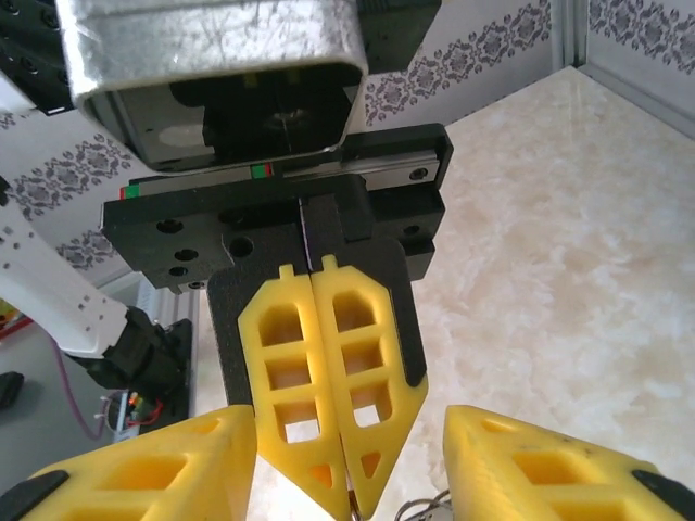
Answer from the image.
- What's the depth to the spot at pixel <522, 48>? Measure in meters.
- 0.712 meters
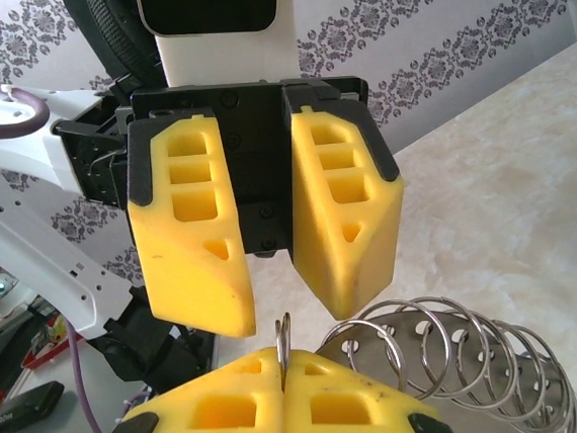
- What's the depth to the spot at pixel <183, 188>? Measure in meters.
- 0.100 meters
